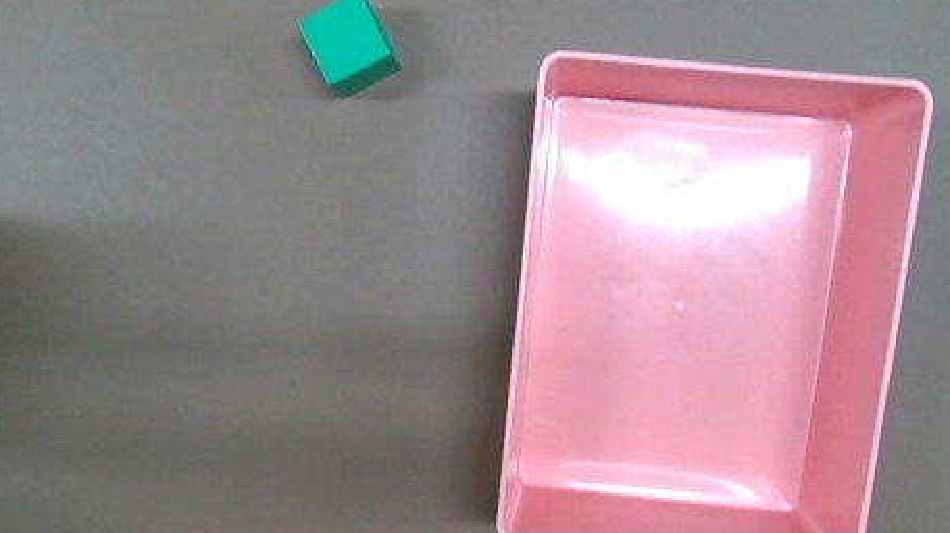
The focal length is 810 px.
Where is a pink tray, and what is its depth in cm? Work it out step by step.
Position in the image: (721, 219)
Edges: (518, 296), (894, 331)
Size in pixels = sqrt((894 - 518)^2 + (331 - 296)^2) = 378 px
Physical size ≈ 26.0 cm
Distance = focal length * physical size / size in pixels = 810 * 26.0 / 378 = 55.7 cm
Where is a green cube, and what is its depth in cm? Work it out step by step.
Position in the image: (346, 38)
Edges: (329, 5), (368, 84)
Size in pixels = sqrt((368 - 329)^2 + (84 - 5)^2) = 88 px
Physical size ≈ 5.8 cm
Distance = focal length * physical size / size in pixels = 810 * 5.8 / 88 = 53.4 cm
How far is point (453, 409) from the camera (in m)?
0.638
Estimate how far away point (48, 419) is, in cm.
66.5
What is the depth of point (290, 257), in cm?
62.7
